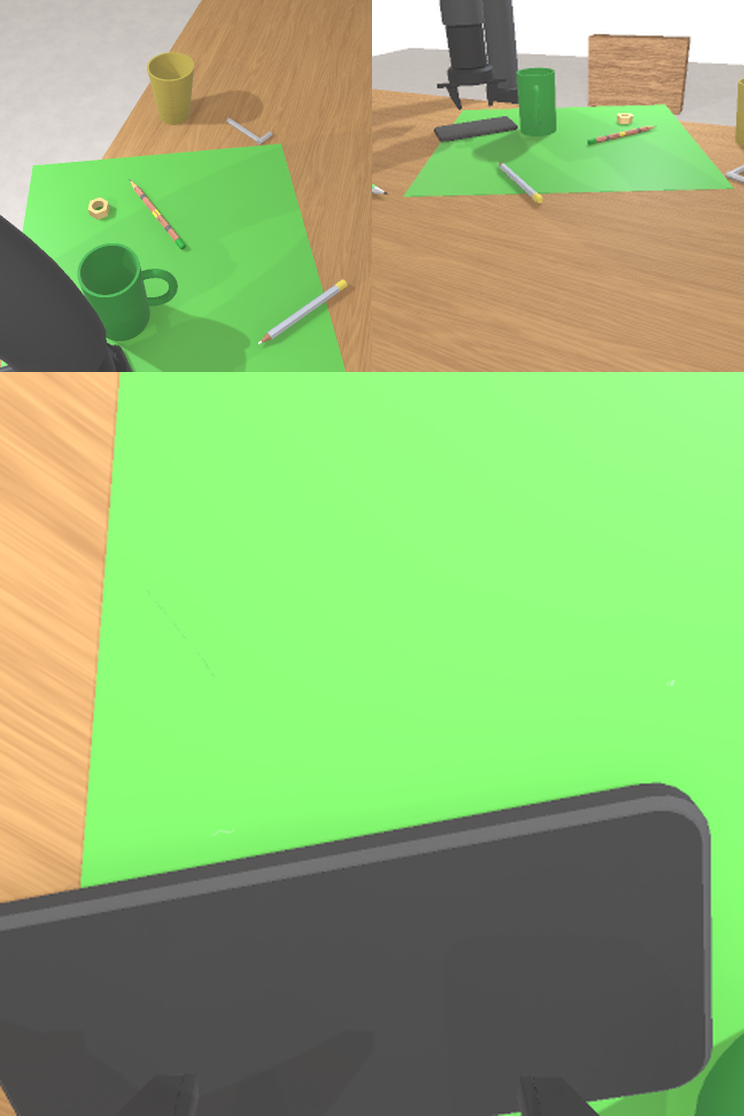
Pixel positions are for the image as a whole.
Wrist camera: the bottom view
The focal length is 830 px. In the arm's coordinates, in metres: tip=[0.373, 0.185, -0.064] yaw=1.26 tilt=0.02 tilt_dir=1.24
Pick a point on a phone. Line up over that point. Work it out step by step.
Phone: at (356, 977)
Where the gripper would land: (353, 959)
Offset right in the picture ≈ 0.001 m
Offset up in the picture ≈ -0.004 m
Picture right, in the arm's axes = (cos(yaw), sin(yaw)) = (cos(1.26), sin(1.26)) = (0.306, 0.952)
Picture up, in the arm's axes = (-sin(yaw), cos(yaw)) = (-0.952, 0.306)
Move = offset right × picture right + offset up × picture up = 0.001 × (0.306, 0.952) + (-0.004) × (-0.952, 0.306) = (0.004, 0.000) m
Goal = tip + move = (0.373, 0.185) + (0.004, 0.000) = (0.377, 0.185) m
Distance to move = √(0.004² + 0.000²) = 0.004 m
Lined up to begin with (within 0.02 m)? 0.004 < 0.02, so yes
